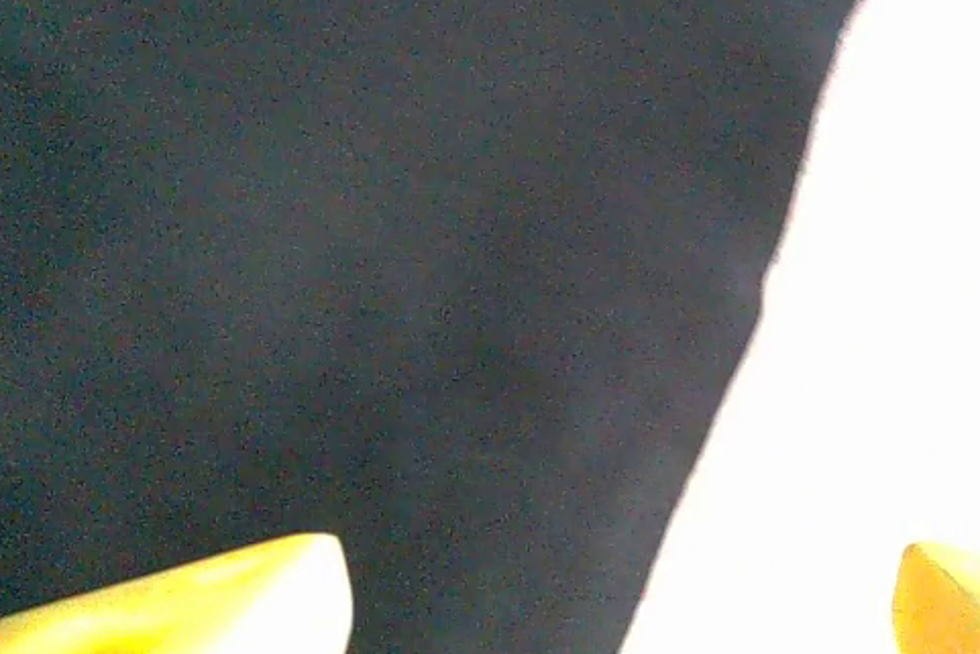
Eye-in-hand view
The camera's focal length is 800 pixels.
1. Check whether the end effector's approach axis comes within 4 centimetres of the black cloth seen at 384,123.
no
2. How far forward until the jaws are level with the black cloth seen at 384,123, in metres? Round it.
roughly 0.17 metres
